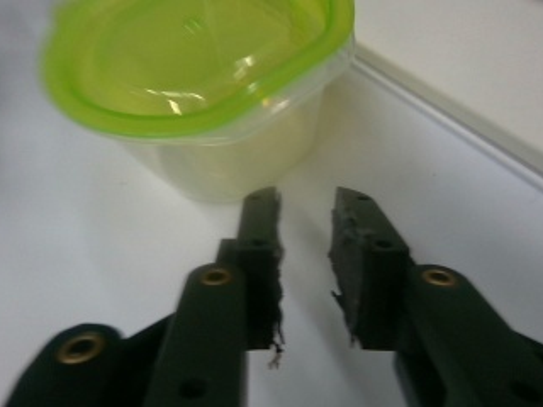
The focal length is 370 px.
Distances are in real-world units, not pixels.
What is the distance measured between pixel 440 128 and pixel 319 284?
91mm

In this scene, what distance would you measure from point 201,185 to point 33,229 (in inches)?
3.27

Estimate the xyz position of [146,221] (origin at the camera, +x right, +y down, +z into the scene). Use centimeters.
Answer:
(-5.5, 0.8, 16.1)

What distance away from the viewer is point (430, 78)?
16.1 centimetres

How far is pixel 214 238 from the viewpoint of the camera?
0.151 meters

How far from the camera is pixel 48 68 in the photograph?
12.5cm

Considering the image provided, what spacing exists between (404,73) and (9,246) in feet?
0.642

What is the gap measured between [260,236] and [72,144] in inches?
6.25

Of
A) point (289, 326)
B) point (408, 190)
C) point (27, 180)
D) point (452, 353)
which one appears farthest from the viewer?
point (27, 180)

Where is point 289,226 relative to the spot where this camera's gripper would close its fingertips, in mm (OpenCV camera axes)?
(-1, 1, 37)

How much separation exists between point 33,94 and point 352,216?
9.03 inches

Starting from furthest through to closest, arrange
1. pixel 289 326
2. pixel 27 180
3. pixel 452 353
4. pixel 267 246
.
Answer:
1. pixel 27 180
2. pixel 289 326
3. pixel 267 246
4. pixel 452 353

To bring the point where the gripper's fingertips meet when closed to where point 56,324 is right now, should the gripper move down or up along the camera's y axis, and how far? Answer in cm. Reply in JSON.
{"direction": "down", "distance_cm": 3.8}

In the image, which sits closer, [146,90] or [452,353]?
[452,353]

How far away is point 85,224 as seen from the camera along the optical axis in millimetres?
165

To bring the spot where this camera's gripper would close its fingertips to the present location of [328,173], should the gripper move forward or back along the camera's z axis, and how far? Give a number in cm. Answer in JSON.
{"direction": "forward", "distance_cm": 4.8}

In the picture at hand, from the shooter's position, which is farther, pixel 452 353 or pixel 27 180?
pixel 27 180

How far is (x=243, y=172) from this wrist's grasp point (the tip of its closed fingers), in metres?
0.048

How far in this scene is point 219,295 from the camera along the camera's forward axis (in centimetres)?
6.7

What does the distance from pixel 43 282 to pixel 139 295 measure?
0.045 metres

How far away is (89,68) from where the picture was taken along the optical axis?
0.447ft

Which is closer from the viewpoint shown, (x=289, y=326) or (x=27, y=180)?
(x=289, y=326)

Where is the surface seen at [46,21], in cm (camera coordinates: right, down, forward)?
(-17.0, -13.8, 27.6)

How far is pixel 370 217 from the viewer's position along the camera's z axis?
88mm

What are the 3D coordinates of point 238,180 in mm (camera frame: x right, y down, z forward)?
(-14, -9, 153)

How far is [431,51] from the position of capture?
0.170m

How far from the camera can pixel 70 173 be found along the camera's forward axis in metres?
0.184
